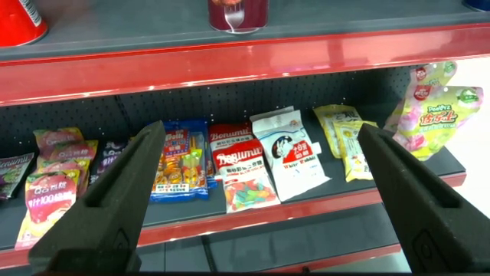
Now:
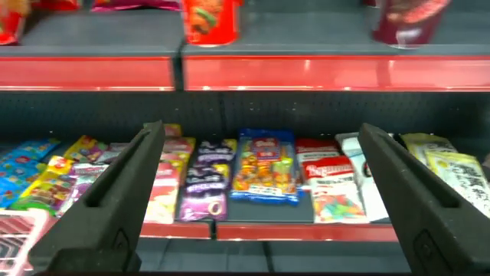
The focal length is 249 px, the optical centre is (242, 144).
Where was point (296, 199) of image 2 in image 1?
[206, 192]
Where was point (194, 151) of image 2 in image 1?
[97, 155]
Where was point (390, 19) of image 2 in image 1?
[214, 1]
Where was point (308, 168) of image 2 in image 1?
[218, 157]
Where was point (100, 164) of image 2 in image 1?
out of view
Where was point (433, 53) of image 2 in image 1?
[264, 37]
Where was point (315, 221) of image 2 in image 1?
[228, 210]
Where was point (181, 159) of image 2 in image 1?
[79, 167]
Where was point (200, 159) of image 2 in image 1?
[103, 164]
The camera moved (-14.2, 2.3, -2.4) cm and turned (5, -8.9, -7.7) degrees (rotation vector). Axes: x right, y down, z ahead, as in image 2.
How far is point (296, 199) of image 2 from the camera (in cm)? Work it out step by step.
Match in image 1: (206, 192)
Lens distortion: small
Without the rotation = (206, 192) rotated by (-5, 8.9, 7.7) degrees = (237, 211)
Shift in x = 237 − 296 = -59 px
Pixels from centre = 237 − 242 = -5 px
Depth = (focal length × move right − pixels from centre × move ahead) ÷ shift = (249 × (-14.2) − (-5) × (-2.4)) ÷ (-59) = (-3535.8 − 12) ÷ (-59) = -3547.8 ÷ (-59) = 60.1 cm
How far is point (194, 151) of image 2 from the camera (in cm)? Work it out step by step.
Match in image 1: (97, 155)
Lens distortion: small
Without the rotation = (97, 155) rotated by (-5, 8.9, 7.7) degrees = (143, 160)
Shift in x = 143 − 194 = -51 px
Pixels from centre = 143 − 242 = -99 px
Depth = (focal length × move right − pixels from centre × move ahead) ÷ shift = (249 × (-14.2) − (-99) × (-2.4)) ÷ (-51) = (-3535.8 − 237.6) ÷ (-51) = -3773.4 ÷ (-51) = 74.0 cm
